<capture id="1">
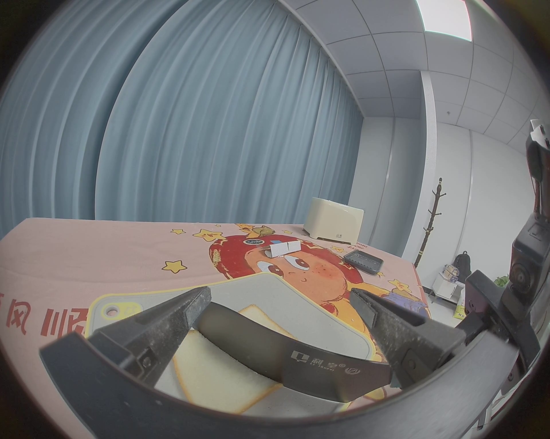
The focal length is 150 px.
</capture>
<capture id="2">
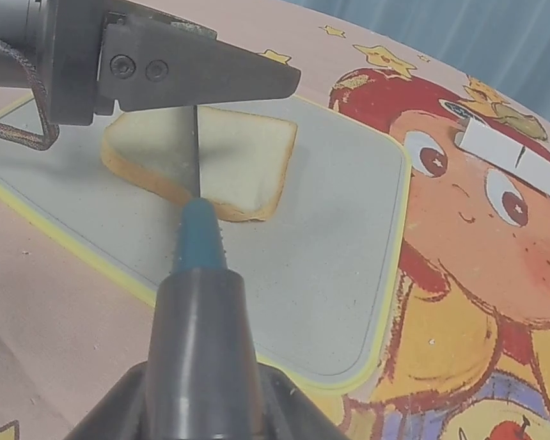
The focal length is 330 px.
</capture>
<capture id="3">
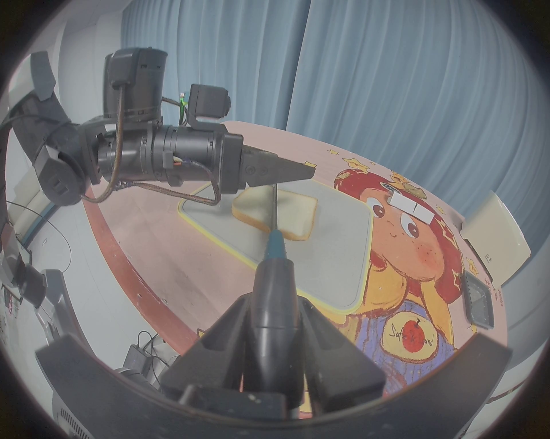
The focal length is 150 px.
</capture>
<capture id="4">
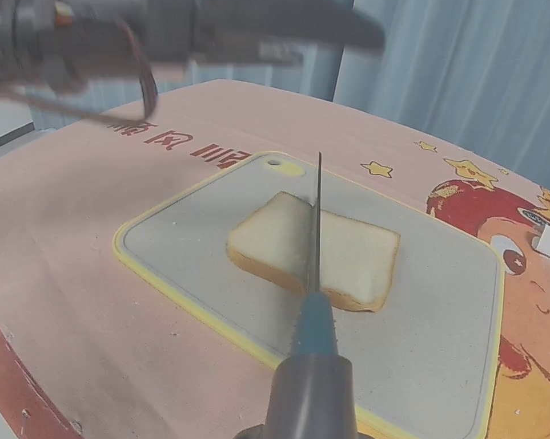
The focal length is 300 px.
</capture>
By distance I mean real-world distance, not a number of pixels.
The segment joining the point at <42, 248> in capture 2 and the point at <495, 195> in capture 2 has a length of 0.32 meters.
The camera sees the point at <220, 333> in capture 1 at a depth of 0.10 meters.
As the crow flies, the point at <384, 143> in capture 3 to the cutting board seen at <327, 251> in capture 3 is 0.95 meters.
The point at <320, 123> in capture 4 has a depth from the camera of 0.44 meters.
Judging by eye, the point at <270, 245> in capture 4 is 0.19 meters from the camera.
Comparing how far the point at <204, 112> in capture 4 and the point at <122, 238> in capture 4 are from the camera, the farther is the point at <204, 112> in capture 4.
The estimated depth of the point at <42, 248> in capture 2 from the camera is 0.13 meters.
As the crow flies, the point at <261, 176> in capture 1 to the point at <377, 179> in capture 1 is 2.26 meters.
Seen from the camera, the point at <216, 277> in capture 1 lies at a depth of 0.21 meters.
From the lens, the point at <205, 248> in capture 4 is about 0.20 meters away.
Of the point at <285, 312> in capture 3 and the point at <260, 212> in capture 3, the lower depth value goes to the point at <285, 312> in capture 3.
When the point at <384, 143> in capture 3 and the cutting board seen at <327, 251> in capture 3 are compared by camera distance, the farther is the point at <384, 143> in capture 3.
